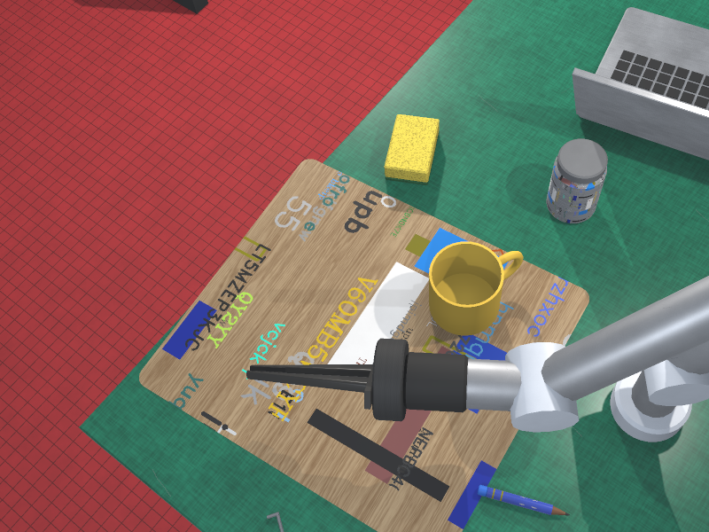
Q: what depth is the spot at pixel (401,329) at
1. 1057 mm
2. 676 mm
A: 1
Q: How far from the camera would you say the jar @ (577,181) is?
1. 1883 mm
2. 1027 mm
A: 2
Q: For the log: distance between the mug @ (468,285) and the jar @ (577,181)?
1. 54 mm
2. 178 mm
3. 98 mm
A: 2
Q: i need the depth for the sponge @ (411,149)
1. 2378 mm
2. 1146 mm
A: 2
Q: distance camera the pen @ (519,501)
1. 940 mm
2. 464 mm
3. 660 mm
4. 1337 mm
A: 1
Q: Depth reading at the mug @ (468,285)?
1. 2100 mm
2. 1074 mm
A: 2
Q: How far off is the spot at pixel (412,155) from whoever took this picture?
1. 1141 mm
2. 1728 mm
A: 1
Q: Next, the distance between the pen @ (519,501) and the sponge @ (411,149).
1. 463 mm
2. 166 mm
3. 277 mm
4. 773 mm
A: 1
